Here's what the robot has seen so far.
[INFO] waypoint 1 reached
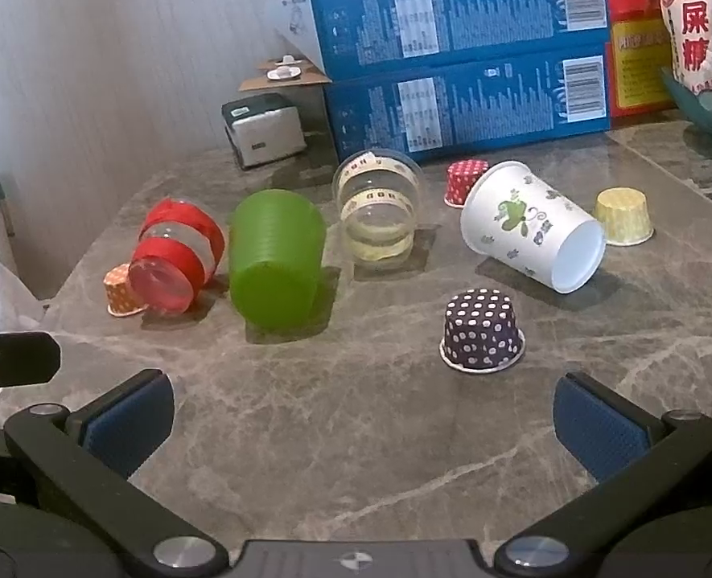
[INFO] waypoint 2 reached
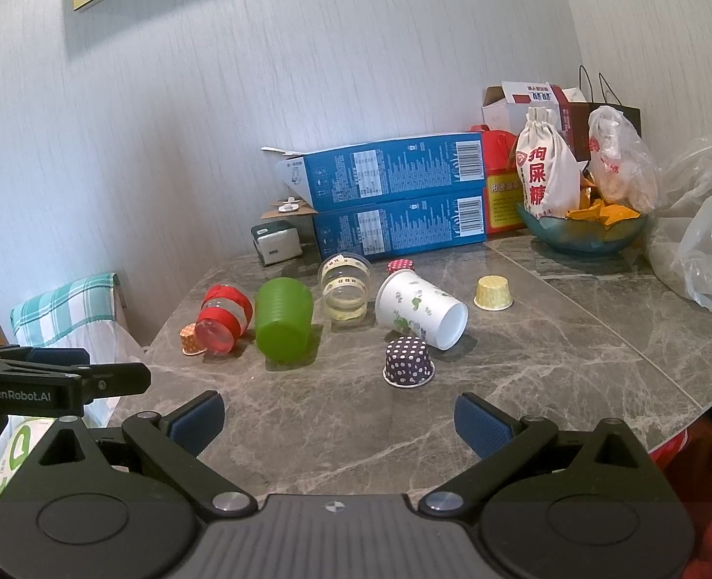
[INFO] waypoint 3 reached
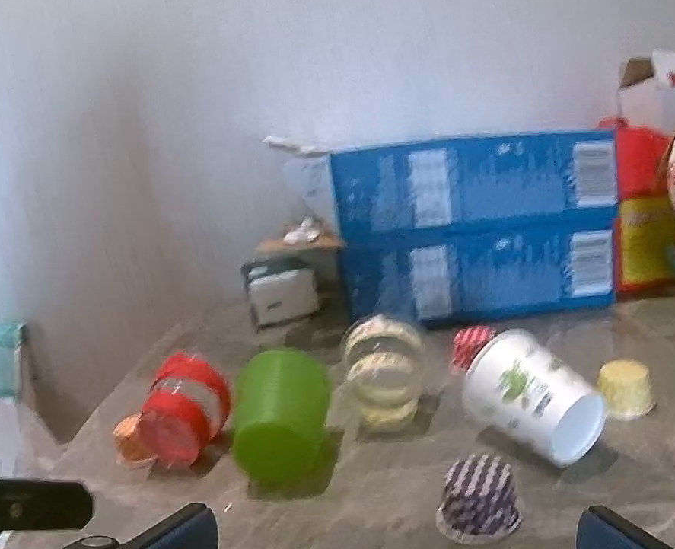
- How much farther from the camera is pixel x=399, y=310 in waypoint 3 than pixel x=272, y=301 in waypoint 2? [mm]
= 210
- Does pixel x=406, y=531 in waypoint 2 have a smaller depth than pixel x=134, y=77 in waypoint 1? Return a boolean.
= True
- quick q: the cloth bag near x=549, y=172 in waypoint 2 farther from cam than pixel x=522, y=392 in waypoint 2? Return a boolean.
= True
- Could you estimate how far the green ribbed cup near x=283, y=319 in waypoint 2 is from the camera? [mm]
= 361
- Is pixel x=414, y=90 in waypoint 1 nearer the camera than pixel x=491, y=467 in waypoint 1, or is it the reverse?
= pixel x=491, y=467 in waypoint 1
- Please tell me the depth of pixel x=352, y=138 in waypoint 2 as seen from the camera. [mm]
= 773
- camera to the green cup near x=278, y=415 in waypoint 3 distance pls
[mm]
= 344
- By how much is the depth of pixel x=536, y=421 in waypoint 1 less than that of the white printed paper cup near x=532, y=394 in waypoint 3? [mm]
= 42
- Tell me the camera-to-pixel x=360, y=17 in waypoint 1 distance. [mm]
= 524
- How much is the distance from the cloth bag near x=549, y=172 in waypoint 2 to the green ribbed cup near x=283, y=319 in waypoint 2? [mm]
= 429
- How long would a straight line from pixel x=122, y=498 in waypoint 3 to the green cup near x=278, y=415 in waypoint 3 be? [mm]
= 144
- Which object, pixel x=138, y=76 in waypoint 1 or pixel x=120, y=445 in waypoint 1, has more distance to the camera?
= pixel x=138, y=76 in waypoint 1
